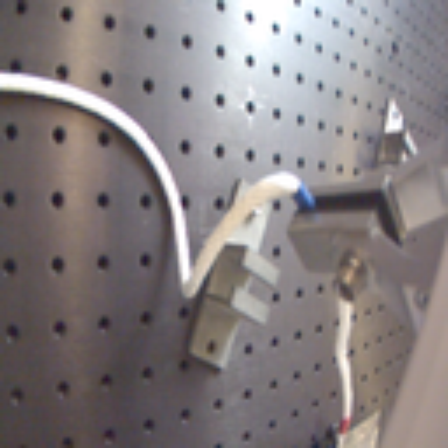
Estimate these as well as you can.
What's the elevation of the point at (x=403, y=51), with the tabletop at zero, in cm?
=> About 0.0 centimetres.
